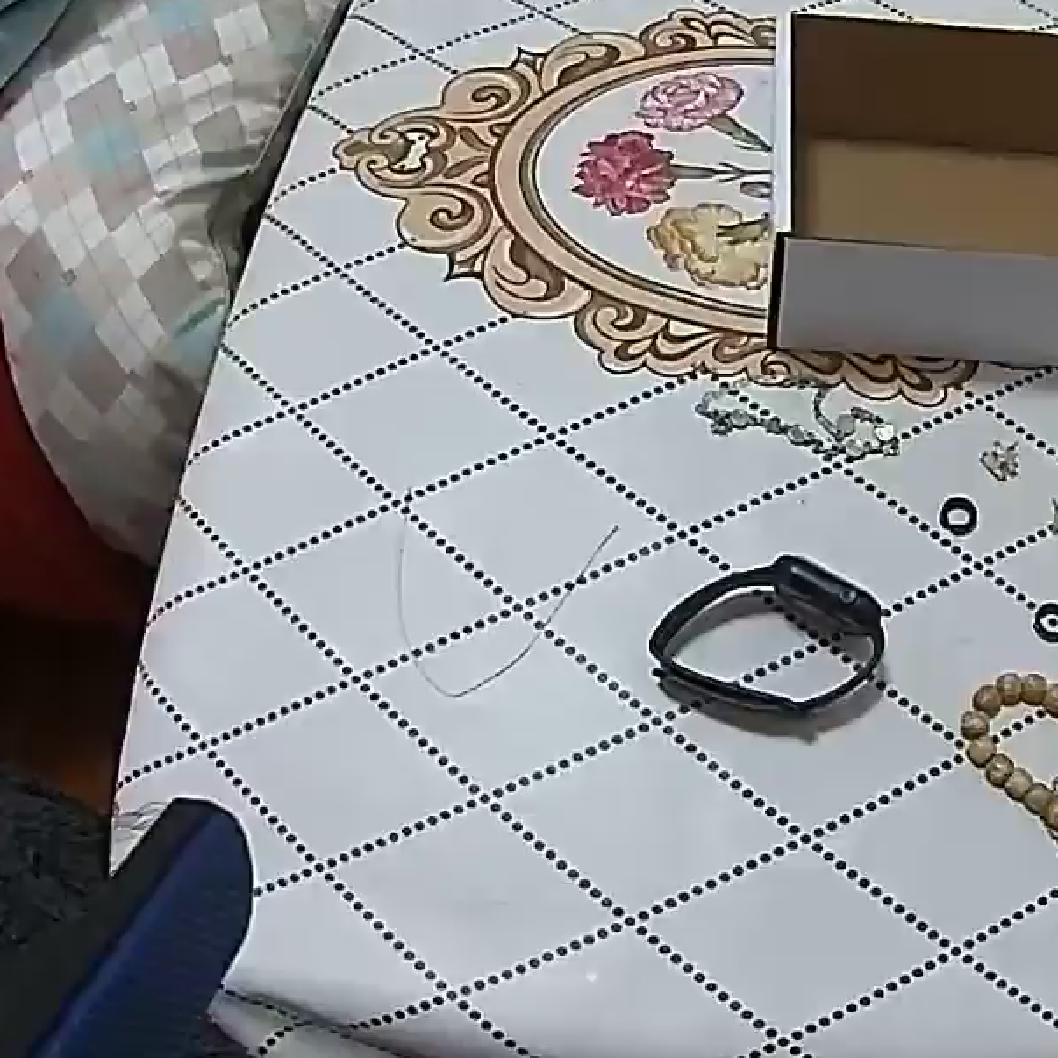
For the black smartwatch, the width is 0.05 m.
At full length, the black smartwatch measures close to 0.08 m.
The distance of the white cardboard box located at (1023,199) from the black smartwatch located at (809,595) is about 0.22 m.
